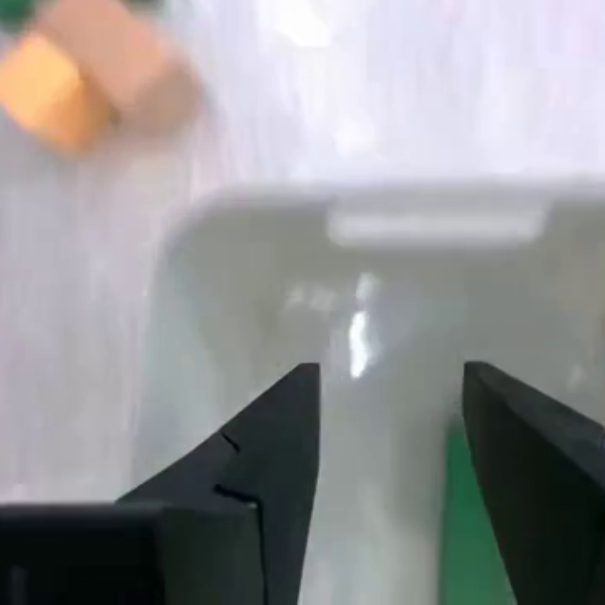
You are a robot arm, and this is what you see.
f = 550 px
Is the claim 'the green block @ 474,568 is not on the right side of the photo' correct?
no

Which way do you tap the tan block @ 142,73, right or left in this view, to close the gap between it and the green block @ 474,568?
right

To push the tan block @ 142,73 away from the gripper, which side of it should your hand go on, left or right, as seen from the camera?
right

